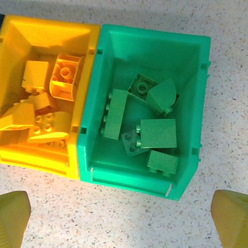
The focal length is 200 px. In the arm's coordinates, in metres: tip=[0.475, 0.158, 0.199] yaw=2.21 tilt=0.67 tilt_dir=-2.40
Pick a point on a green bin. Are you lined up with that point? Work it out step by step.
Green bin: pixel (154, 44)
Going straight down, the gripper lands at: (129, 181)
Gap right in the picture ~ 0.033 m
Gap up in the picture ~ 0.151 m
Picture right, in the arm's axes = (cos(yaw), sin(yaw)) = (cos(2.21), sin(2.21)) = (-0.597, 0.803)
Picture up, in the arm's axes = (-sin(yaw), cos(yaw)) = (-0.803, -0.597)
Move = gap right * picture right + gap up * picture up = 0.033 * (-0.597, 0.803) + 0.151 * (-0.803, -0.597) = (-0.141, -0.064) m
New position = tip + move = (0.475, 0.158) + (-0.141, -0.064) = (0.334, 0.094) m
Length of the move = sqrt((-0.141)**2 + (-0.064)**2) = 0.155 m
Lined up (within 0.02 m)? 0.155 >= 0.02, so no
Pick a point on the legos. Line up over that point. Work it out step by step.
Legos: pixel (157, 133)
Going straight down, the gripper lands at: (129, 181)
Gap right in the picture ~ 0.032 m
Gap up in the picture ~ 0.051 m
Picture right, in the arm's axes = (cos(yaw), sin(yaw)) = (cos(2.21), sin(2.21)) = (-0.597, 0.803)
Picture up, in the arm's axes = (-sin(yaw), cos(yaw)) = (-0.803, -0.597)
Move = gap right * picture right + gap up * picture up = 0.032 * (-0.597, 0.803) + 0.051 * (-0.803, -0.597) = (-0.060, -0.005) m
New position = tip + move = (0.475, 0.158) + (-0.060, -0.005) = (0.415, 0.153) m
Length of the move = sqrt((-0.060)**2 + (-0.005)**2) = 0.060 m
Lined up before the move (within 0.02 m)? 0.060 >= 0.02, so no
